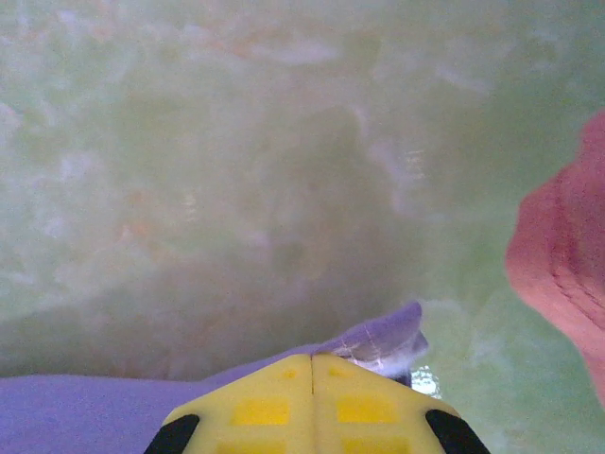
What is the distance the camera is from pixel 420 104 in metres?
0.124

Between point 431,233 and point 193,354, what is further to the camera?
point 193,354

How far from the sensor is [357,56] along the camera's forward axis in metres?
0.124

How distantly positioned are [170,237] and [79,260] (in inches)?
1.70

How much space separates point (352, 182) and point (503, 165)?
51 mm

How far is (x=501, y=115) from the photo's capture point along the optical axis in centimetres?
12.1

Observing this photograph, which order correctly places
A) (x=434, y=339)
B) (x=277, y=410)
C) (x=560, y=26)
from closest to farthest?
(x=277, y=410) → (x=560, y=26) → (x=434, y=339)

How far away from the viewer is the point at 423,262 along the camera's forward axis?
0.441ft

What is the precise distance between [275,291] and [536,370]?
10.3 centimetres

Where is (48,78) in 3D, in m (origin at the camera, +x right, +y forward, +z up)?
(-0.099, 0.140, 0.058)

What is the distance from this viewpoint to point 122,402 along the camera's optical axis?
159 mm

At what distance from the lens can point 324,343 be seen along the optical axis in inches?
5.59

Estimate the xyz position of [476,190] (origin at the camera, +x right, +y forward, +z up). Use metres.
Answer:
(0.060, 0.127, 0.013)

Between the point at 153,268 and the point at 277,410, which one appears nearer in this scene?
the point at 277,410

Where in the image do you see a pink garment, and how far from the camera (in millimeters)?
(567, 260), 71 millimeters

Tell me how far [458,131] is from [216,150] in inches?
3.39

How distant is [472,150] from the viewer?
0.409ft

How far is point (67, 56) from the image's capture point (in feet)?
0.451
